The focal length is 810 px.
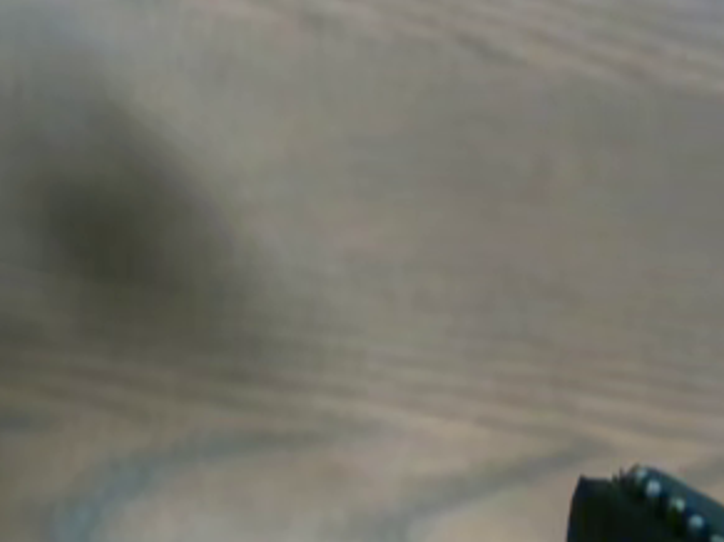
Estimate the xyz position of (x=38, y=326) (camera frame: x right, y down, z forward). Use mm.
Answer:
(-112, 20, 267)

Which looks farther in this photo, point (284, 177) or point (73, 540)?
point (284, 177)

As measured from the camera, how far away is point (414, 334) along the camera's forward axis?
12.85 inches

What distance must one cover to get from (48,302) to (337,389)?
0.361 ft

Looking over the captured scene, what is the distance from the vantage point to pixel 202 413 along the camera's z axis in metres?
0.281

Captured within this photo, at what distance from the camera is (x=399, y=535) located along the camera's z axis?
295mm

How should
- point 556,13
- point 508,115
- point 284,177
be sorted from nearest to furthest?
1. point 284,177
2. point 508,115
3. point 556,13

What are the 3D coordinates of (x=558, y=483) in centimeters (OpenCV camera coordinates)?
(7.2, 8.0, 32.8)

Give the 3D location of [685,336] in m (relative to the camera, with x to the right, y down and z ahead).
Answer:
(0.136, 0.028, 0.379)

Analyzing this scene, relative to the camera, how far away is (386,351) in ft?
1.046

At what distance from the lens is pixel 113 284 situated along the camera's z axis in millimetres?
283

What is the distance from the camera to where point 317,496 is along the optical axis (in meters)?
0.287

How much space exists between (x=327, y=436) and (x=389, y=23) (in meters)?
0.196

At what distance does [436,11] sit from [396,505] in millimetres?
231

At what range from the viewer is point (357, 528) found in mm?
289

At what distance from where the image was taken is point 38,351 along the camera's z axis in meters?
0.265

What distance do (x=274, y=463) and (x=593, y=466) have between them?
12.9 cm

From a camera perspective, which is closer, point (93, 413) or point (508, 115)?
point (93, 413)

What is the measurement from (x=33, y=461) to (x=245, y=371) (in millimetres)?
80

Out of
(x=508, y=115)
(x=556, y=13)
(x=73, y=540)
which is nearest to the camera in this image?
(x=73, y=540)

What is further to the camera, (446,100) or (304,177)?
(446,100)

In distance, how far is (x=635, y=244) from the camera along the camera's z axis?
15.29 inches

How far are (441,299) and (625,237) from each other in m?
0.102
